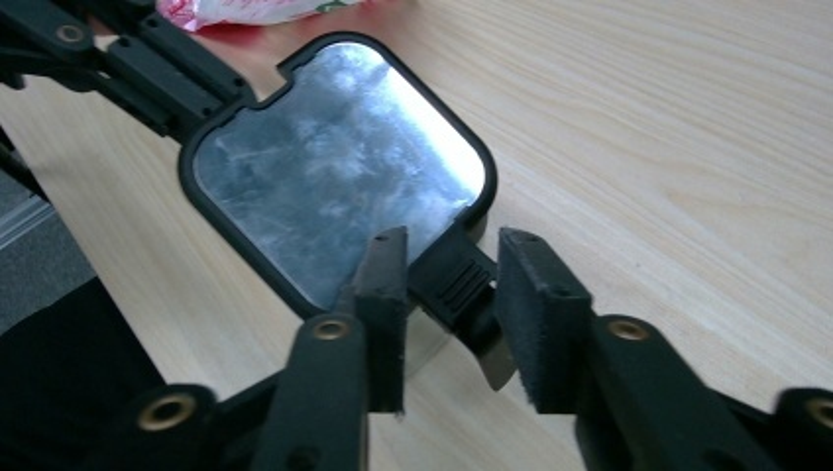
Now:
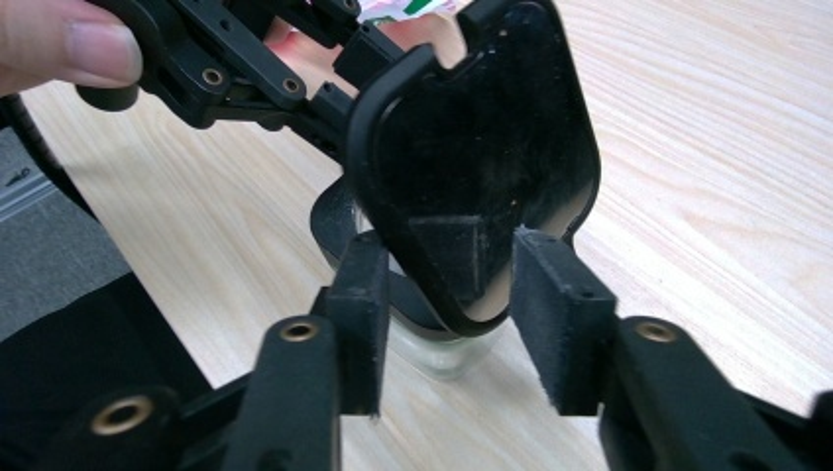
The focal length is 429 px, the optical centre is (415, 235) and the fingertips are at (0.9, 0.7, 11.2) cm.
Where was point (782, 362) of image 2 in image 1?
[771, 348]
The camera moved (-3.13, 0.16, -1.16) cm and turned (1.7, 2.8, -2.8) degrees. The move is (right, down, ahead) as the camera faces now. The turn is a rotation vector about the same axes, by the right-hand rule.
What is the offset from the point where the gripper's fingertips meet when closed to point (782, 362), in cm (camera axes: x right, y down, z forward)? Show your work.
In image 1: (771, 348)
Lens distortion: small
With the camera's turn undone = (771, 348) rotated by (-1.7, -2.8, 2.8) degrees = (734, 373)
Disparity in x = 734 - 782 = -48 px
Pixels from centre = 734 - 415 = 319 px
Depth = (focal length · move right - pixels from centre · move ahead) / disparity = (429 · (-3.13) - 319 · (-1.16)) / (-48) = (-1342.77 - (-370.04)) / (-48) = -972.73 / (-48) = 20.3 cm
Right of the camera ≈ 17.6 cm
Down from the camera ≈ 6.1 cm
From the fingertips = (right, down, depth) - fingertips = (17.6, 6.1, 20.3) - (0.9, 0.7, 11.2) = (16.7, 5.4, 9.1) cm
Would closing now pinch that exact spot? no
